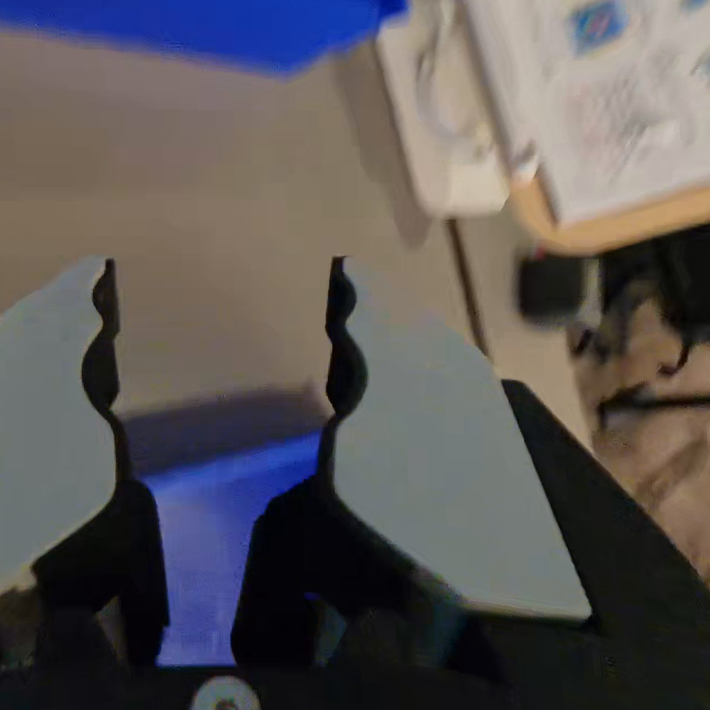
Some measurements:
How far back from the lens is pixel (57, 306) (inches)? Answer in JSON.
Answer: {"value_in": 4}
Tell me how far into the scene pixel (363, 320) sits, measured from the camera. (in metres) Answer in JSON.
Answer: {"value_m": 0.11}
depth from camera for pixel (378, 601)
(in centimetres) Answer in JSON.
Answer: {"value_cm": 7}
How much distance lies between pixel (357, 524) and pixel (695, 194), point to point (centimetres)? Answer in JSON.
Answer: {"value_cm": 47}
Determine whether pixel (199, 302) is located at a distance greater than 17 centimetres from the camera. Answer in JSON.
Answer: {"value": true}
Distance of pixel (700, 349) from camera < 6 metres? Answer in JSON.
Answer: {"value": true}
